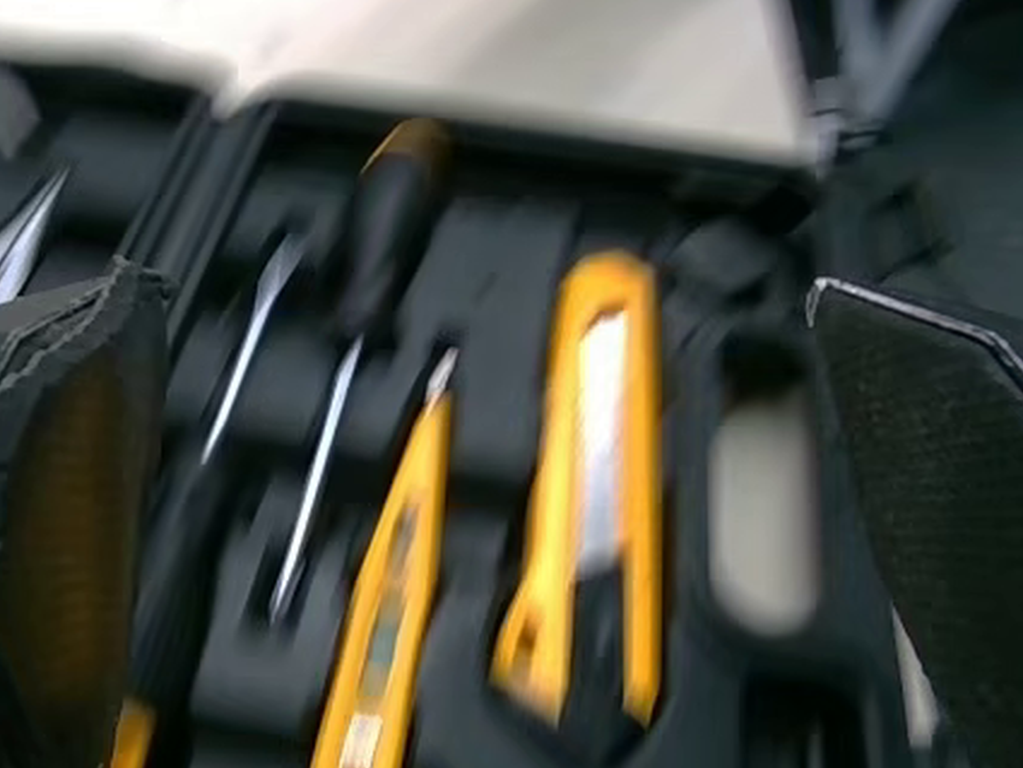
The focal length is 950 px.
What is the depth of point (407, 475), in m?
0.208
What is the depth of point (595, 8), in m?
0.321
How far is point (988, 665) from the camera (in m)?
0.071
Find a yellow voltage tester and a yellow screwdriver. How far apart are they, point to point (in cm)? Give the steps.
Yellow voltage tester: at (578, 641), depth ~ 19.2 cm
Yellow screwdriver: at (364, 735), depth ~ 18.1 cm
Offset across the image ~ 4.5 cm
Depth offset = 19.2 - 18.1 = 1.1 cm
Total distance = sqrt(offset across the image**2 + depth offset**2) = sqrt(4.5**2 + 1.1**2) = 4.6 cm
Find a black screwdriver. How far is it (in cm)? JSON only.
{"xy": [395, 205], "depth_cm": 24.0}
